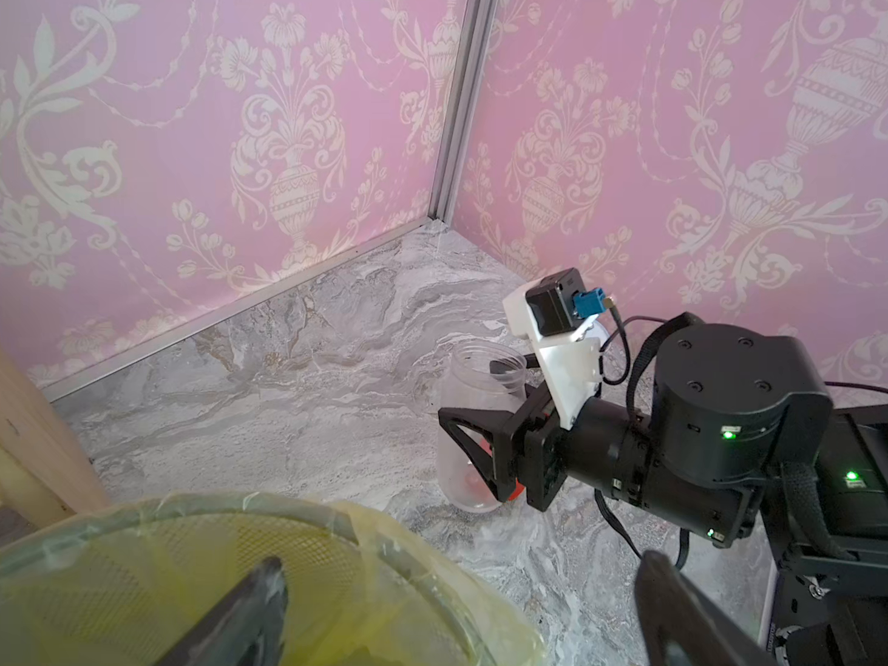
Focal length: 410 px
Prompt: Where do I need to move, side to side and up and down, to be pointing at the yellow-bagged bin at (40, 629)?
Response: Slide 14.8 centimeters to the left and 6.1 centimeters down.

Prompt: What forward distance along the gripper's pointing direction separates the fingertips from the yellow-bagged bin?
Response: Roughly 2.3 centimeters ahead of the tips.

